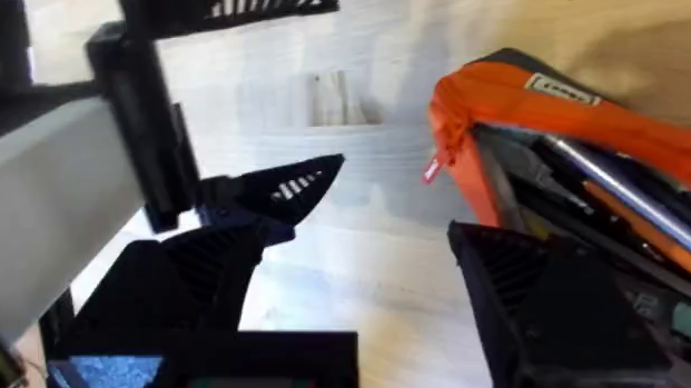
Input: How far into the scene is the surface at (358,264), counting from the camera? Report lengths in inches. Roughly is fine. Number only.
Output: 15
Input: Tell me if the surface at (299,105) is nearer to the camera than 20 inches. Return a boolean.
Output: true
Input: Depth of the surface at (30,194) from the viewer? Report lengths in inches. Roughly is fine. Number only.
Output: 5
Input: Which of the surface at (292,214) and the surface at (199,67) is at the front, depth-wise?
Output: surface at (292,214)
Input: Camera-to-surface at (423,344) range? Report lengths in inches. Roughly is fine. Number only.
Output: 14
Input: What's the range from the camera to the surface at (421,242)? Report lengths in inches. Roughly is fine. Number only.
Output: 13
